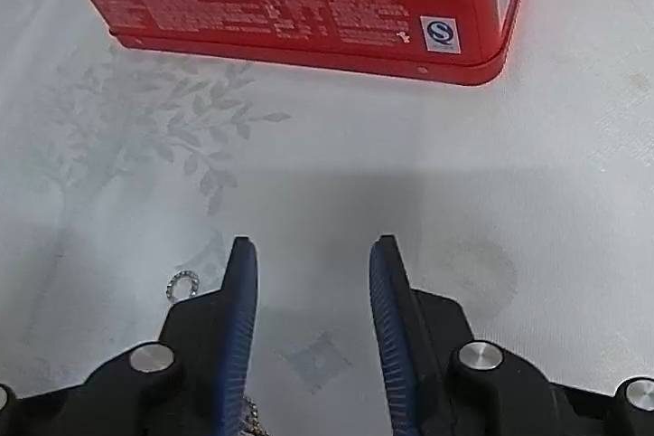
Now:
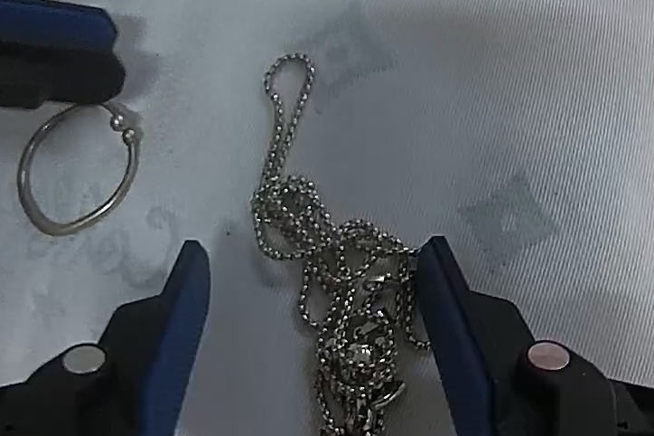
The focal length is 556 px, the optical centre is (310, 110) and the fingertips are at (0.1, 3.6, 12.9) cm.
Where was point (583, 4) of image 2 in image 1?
[369, 205]
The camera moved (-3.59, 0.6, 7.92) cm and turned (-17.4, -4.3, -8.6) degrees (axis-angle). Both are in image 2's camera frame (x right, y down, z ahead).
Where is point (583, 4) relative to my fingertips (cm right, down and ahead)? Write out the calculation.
In image 1: (369, 205)
Lens distortion: too large to triangulate
Depth ≈ 13.7 cm
Right of the camera ≈ 7.5 cm
Down from the camera ≈ -2.9 cm
Offset = (right, down, depth) - fingertips = (7.5, -2.9, 13.7) - (0.1, 3.6, 12.9) = (7.4, -6.5, 0.8) cm
Between the fingers? no
